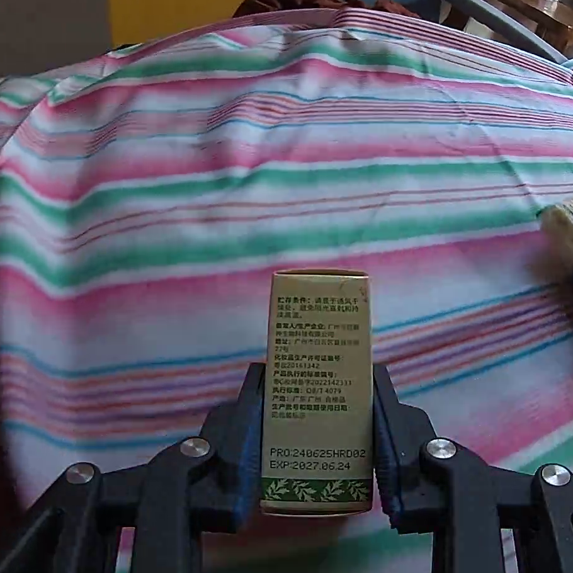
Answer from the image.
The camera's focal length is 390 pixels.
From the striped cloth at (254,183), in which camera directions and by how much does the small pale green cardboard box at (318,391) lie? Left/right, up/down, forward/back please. 3.3 cm right, then 7.8 cm down, then 10.3 cm back
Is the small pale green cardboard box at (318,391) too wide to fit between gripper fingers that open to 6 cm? no
